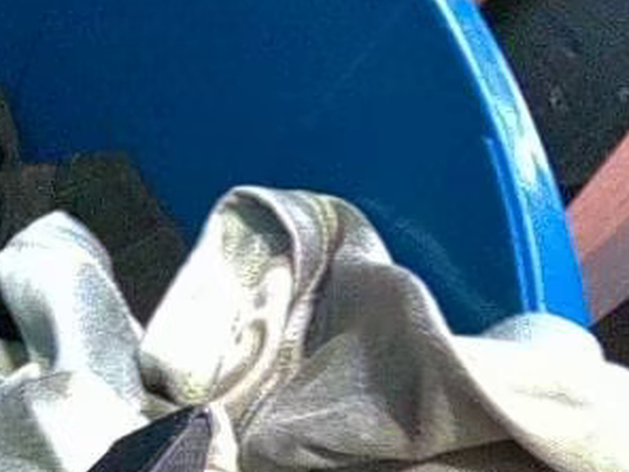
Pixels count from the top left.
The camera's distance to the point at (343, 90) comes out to 218mm.
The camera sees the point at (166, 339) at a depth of 170mm.
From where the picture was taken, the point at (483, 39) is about 202mm away.
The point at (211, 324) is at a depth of 176mm.
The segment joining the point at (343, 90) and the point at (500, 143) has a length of 49mm.
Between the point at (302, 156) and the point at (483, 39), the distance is 55mm.
